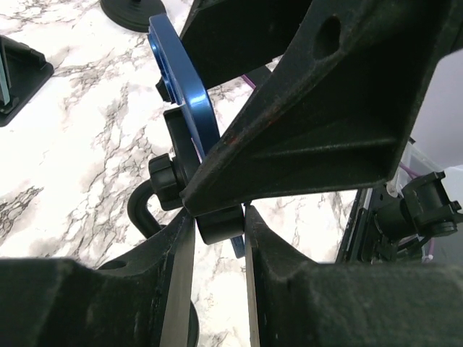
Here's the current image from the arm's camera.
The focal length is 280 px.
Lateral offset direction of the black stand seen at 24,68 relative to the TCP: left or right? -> left
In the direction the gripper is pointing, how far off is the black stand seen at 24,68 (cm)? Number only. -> 25.8
